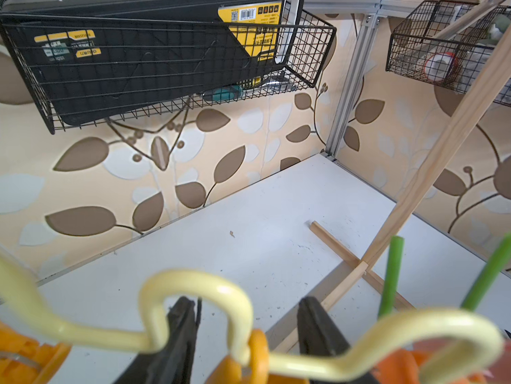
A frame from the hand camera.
Q: How far away is the small orange clip seen at (254, 358) from the hand's fingertips? [cm] Just the number.
A: 2.5
